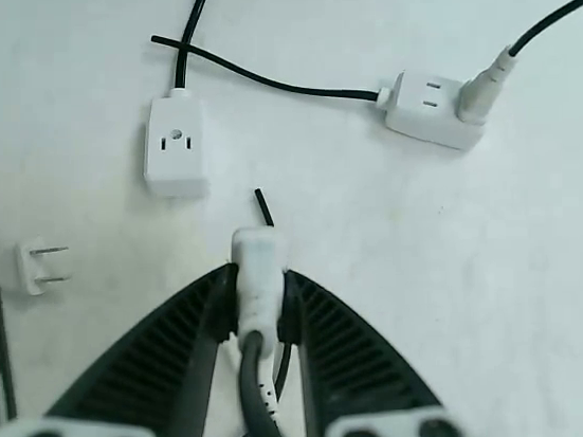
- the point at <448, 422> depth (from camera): 79 mm
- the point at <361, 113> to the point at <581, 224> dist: 122 mm
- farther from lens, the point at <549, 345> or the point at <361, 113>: The point at <361, 113>
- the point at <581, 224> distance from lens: 245 mm
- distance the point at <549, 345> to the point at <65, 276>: 221 mm
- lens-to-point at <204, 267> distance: 225 mm
